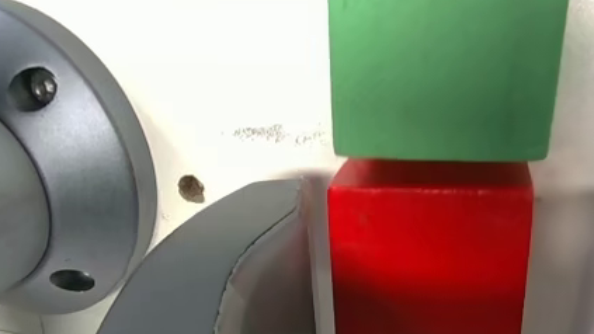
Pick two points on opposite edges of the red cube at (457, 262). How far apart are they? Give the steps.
Actual size ~ 3.9 cm
Opposite edges: (330, 260), (527, 264)
Size in pixels = sqrt((527 - 330)**2 + (264 - 260)**2) = 197 px
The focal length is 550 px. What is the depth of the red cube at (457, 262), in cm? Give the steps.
Depth = focal length * actual size / size in pixels = 550 * 3.9 / 197 = 10.9 cm
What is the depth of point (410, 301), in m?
0.11
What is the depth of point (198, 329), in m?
0.08
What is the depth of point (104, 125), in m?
0.15
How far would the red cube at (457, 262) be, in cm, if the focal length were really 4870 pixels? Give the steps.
Depth = focal length * actual size / size in pixels = 4870 * 3.9 / 197 = 96.4 cm
